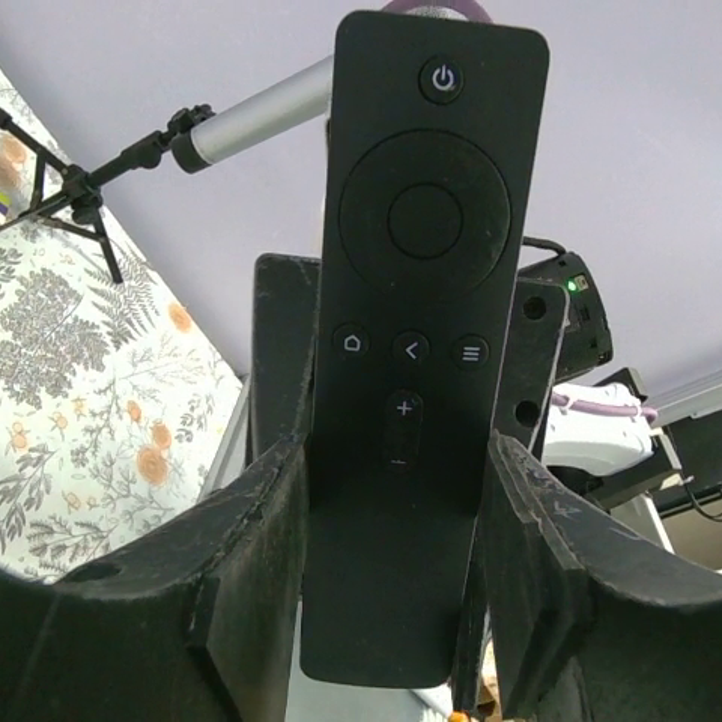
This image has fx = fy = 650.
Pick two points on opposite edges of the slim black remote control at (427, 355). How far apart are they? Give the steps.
True size: about 3.8 cm
Edge pixels: (317, 343), (500, 363)
Size in the image = sqrt((500 - 317)^2 + (363 - 343)^2) = 184 px
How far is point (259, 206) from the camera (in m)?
0.750
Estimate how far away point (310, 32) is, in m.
0.656
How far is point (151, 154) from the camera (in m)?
0.543
